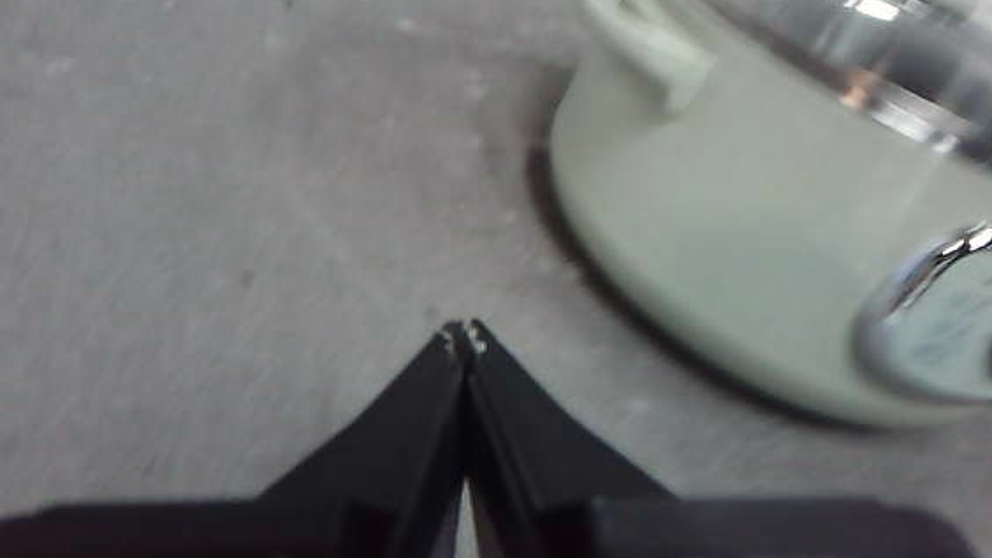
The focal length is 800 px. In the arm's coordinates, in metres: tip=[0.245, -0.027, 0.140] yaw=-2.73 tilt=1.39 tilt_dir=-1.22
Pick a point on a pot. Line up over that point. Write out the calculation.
Pot: at (767, 220)
Spot straight below the gripper: below the image
Offset right in the image ~ 0.126 m
Offset up in the image ~ 0.141 m
Image right, in the arm's axes = (cos(yaw), sin(yaw)) = (cos(-2.73), sin(-2.73)) = (-0.916, -0.400)
Image up, in the arm's axes = (-sin(yaw), cos(yaw)) = (0.400, -0.916)
Move = offset right * image right + offset up * image up = 0.126 * (-0.916, -0.400) + 0.141 * (0.400, -0.916) = (-0.059, -0.180) m
Goal = tip + move = (0.245, -0.027) + (-0.059, -0.180) = (0.186, -0.207) m
Distance to move = sqrt((-0.059)**2 + (-0.180)**2) = 0.189 m
Lined up before moving (within 0.02 m)? 0.189 >= 0.02, so no
